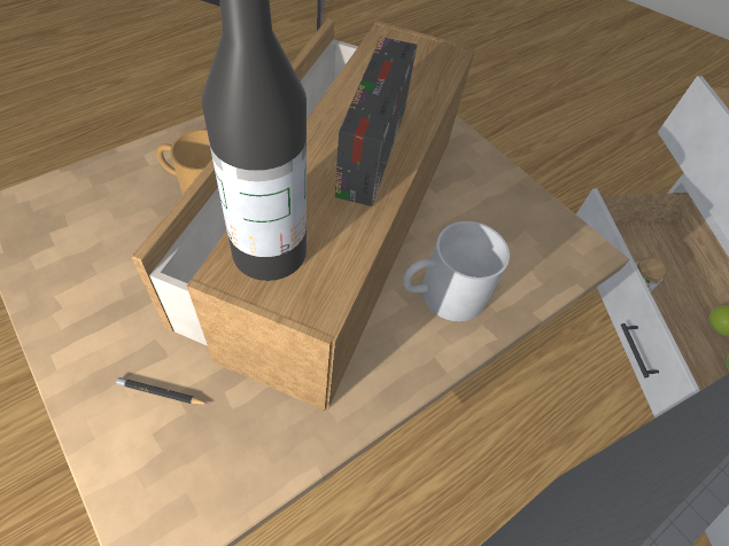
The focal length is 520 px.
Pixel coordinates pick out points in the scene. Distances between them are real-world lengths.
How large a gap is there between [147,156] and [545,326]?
3.744 ft

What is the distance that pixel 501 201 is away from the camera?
840 mm

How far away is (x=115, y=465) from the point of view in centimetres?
56.3

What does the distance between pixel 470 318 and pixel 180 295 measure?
0.374 m

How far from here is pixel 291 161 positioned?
1.293ft

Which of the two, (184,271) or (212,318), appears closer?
(212,318)

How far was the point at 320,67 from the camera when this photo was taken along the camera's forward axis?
2.587 ft

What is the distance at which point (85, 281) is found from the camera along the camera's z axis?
68.9cm

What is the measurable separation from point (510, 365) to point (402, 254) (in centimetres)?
78.4

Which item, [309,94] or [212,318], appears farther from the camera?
[309,94]

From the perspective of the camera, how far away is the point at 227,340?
565 millimetres

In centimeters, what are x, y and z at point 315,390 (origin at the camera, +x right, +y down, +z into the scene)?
(-5.6, 13.1, 58.2)

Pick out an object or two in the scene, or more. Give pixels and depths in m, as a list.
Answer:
- pencil [159, 391]: 0.605 m
- mug [467, 258]: 0.731 m
- box [373, 122]: 0.512 m

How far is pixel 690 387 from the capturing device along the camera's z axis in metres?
1.073

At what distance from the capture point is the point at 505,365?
1417 millimetres

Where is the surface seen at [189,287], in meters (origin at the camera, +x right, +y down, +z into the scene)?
(-0.169, 0.014, 0.496)

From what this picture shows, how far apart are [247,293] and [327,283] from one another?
0.079 meters
